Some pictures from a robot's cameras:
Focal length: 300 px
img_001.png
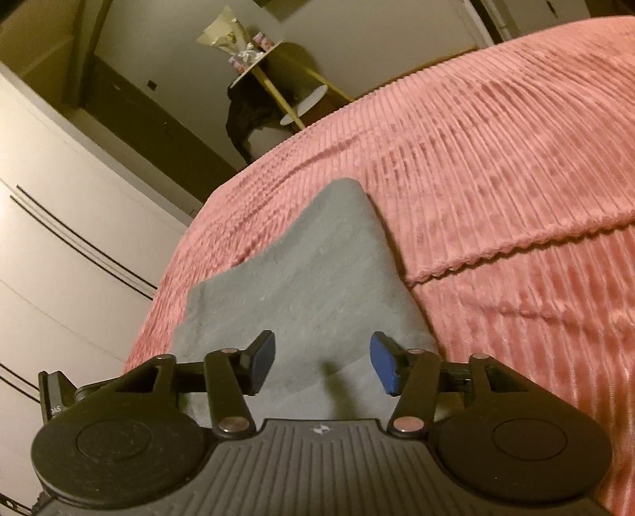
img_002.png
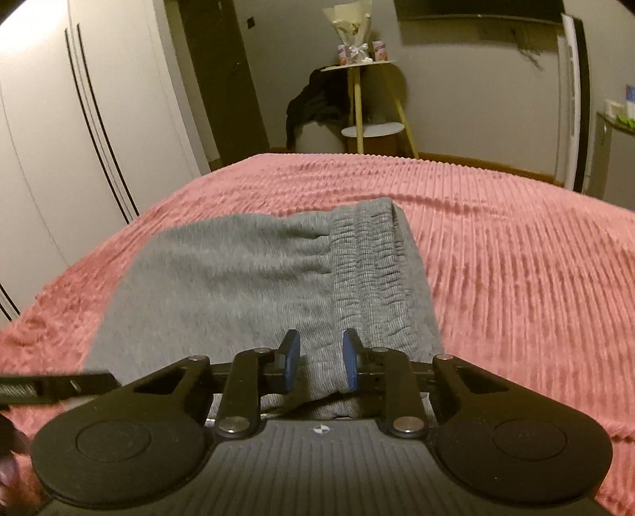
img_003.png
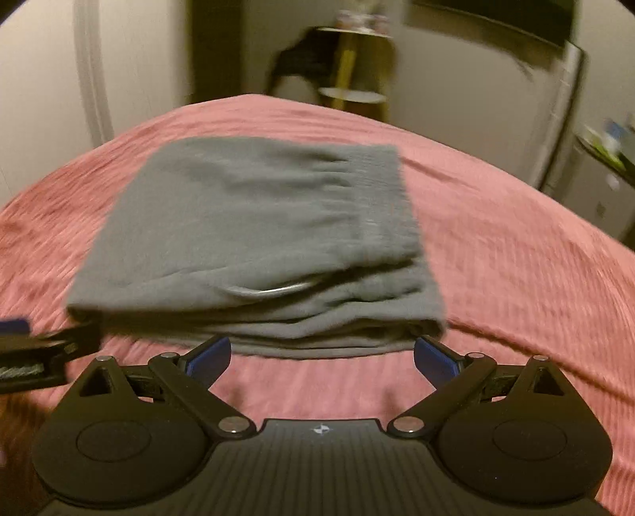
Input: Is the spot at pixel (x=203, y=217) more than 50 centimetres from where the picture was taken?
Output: no
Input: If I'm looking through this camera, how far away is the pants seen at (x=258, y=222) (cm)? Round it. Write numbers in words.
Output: twenty-seven centimetres
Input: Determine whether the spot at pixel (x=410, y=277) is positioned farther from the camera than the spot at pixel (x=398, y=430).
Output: yes
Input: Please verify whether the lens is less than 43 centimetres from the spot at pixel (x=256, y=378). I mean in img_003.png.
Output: yes
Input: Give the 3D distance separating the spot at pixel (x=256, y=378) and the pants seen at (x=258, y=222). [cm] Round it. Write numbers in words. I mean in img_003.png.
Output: fourteen centimetres
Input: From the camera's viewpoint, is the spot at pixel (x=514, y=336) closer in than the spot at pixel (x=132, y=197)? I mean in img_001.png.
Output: yes
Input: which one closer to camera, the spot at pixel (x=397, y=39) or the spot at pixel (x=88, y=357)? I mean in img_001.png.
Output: the spot at pixel (x=88, y=357)
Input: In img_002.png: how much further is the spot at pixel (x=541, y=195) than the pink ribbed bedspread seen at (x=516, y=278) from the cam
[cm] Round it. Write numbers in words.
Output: eleven centimetres
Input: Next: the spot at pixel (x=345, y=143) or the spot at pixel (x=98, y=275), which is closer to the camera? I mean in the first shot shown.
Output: the spot at pixel (x=345, y=143)
